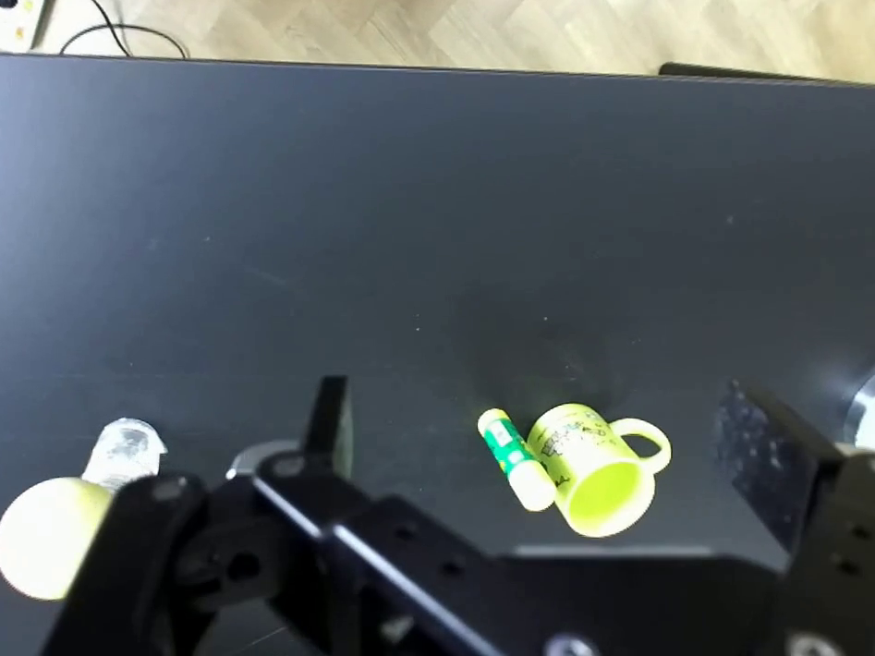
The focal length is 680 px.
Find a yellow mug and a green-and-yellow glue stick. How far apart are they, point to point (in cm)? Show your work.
Yellow mug: pixel (601, 474), depth ~ 61.9 cm
Green-and-yellow glue stick: pixel (531, 483), depth ~ 56.8 cm
Gap across the image ~ 7.3 cm
Depth gap = 61.9 - 56.8 = 5.1 cm
Total distance = sqrt(gap across the image**2 + depth gap**2) = sqrt(7.3**2 + 5.1**2) = 8.9 cm
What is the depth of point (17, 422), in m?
0.540
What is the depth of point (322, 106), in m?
0.495
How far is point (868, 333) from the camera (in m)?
0.730
